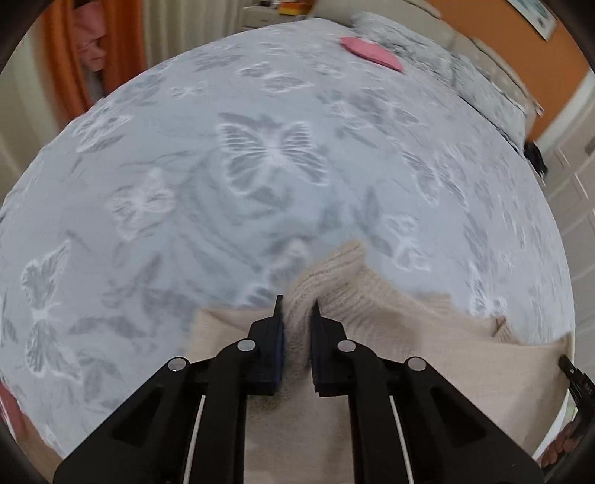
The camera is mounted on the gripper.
the beige knit sweater at 427,335 depth value ... 17.2 cm
farther from viewpoint point 250,261 vs point 260,432 ... point 250,261
point 292,64 z-depth ... 37.0 cm
